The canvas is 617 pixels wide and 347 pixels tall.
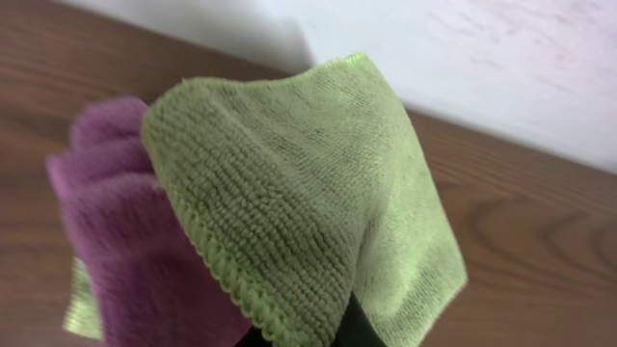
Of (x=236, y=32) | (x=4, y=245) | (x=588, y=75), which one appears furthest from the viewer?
(x=588, y=75)

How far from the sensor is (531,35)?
0.264 m

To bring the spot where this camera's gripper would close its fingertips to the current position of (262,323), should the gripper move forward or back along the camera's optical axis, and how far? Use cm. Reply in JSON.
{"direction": "back", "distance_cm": 3.4}

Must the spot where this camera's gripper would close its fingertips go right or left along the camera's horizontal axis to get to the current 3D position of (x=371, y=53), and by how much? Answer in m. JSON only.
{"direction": "right", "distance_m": 0.058}

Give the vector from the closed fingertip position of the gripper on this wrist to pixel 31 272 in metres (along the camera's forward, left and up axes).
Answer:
(0.070, 0.148, -0.019)

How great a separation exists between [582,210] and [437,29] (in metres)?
0.306

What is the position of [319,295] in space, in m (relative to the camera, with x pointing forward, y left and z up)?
(0.064, -0.002, -0.025)

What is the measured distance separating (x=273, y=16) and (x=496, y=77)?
22.7 centimetres

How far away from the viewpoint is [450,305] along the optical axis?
265 mm

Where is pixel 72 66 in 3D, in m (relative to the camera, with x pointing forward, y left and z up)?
(0.200, 0.154, 0.070)

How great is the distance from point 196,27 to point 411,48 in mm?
186

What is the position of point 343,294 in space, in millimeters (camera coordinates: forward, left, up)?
(68, -7, -26)

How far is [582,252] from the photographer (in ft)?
1.174

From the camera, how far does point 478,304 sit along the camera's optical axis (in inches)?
10.94

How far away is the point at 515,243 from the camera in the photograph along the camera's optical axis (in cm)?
31.8

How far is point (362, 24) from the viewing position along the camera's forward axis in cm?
26.1

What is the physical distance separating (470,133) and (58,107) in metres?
0.360

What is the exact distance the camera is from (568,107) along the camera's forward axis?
0.353m

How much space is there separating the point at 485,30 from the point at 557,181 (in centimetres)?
23.3

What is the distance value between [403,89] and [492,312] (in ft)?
0.761

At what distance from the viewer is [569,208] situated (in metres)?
0.371

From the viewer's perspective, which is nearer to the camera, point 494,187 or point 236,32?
point 236,32

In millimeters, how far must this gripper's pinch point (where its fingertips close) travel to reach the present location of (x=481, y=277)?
257

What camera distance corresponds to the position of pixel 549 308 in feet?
1.020

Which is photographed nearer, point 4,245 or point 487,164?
point 4,245

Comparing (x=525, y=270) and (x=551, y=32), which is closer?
(x=551, y=32)

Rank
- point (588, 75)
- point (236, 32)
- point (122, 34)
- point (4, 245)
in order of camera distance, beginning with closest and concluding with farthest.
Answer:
point (4, 245) < point (122, 34) < point (236, 32) < point (588, 75)
